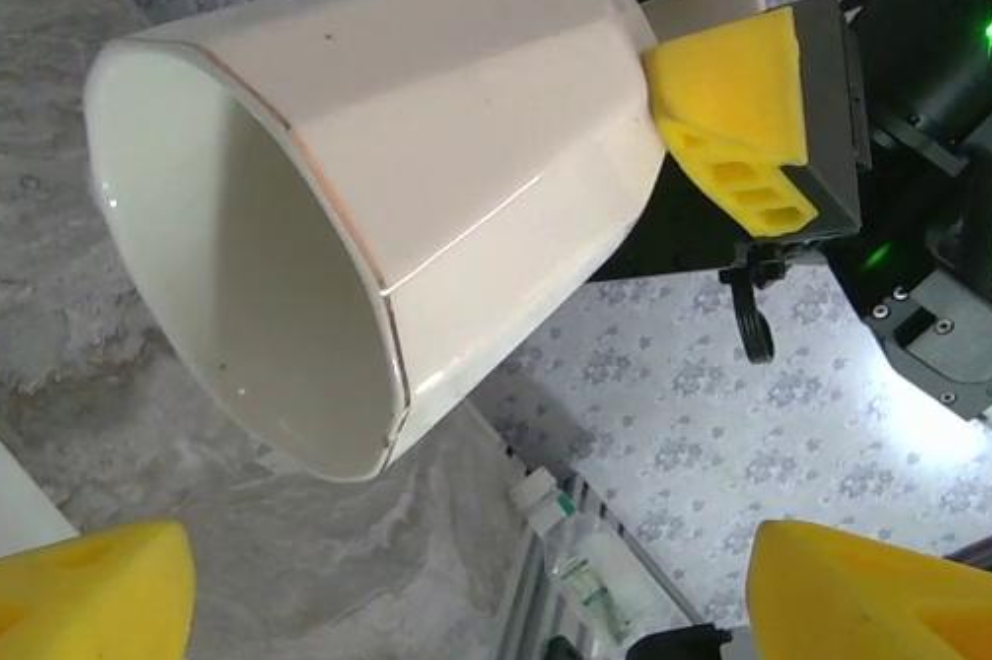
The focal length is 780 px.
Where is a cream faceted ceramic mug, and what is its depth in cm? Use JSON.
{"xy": [359, 178], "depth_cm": 10.3}
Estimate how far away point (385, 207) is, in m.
0.105
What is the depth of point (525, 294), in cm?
12.7
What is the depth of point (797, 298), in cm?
69.0
